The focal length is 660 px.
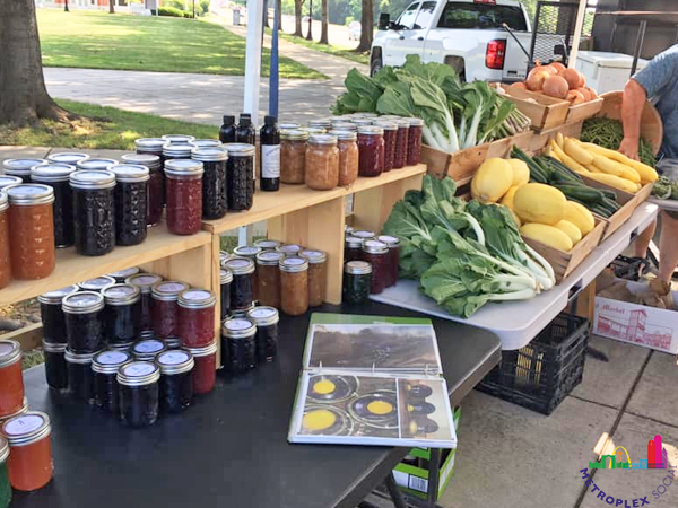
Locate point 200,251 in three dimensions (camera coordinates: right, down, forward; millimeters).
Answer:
(-402, -8, 1924)

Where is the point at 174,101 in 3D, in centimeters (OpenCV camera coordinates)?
(-321, -299, 1292)

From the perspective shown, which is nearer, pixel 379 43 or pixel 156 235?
pixel 156 235

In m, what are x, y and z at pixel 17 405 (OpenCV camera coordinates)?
(-0.76, 0.36, 1.55)

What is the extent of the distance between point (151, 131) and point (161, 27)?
31274 millimetres

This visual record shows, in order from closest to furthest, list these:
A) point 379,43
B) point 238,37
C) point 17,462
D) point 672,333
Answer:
point 17,462 < point 672,333 < point 379,43 < point 238,37

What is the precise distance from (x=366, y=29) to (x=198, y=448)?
27.7m

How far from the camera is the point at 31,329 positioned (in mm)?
2139

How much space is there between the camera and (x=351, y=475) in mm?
1631

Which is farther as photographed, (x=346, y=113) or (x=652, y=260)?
(x=652, y=260)

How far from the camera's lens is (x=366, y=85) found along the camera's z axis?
3297mm

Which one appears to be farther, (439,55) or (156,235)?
(439,55)

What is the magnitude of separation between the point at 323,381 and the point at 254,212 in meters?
0.57

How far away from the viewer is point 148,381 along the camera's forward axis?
1.73 m

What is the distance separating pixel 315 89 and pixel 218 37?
18731mm

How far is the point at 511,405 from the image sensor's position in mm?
3643

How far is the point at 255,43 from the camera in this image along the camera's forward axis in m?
3.40

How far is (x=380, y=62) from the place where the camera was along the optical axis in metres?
14.9

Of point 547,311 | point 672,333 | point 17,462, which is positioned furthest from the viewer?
point 672,333

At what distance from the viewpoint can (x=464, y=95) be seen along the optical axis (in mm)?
3311

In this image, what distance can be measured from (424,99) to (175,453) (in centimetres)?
208

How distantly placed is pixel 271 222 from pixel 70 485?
4.86 feet

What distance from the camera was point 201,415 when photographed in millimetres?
1860
